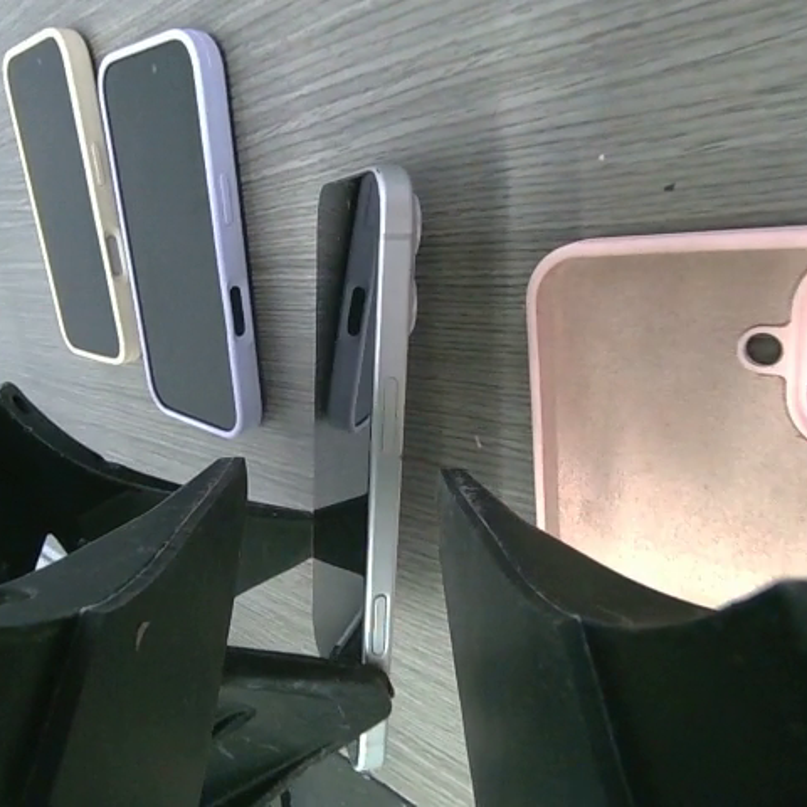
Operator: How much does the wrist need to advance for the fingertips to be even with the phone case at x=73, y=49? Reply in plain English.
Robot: The remaining forward travel before the fingers are even with the phone case at x=73, y=49 is 20.9 centimetres.
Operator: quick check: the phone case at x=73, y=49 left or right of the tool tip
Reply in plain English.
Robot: In the photo, the phone case at x=73, y=49 is found to the left of the gripper.
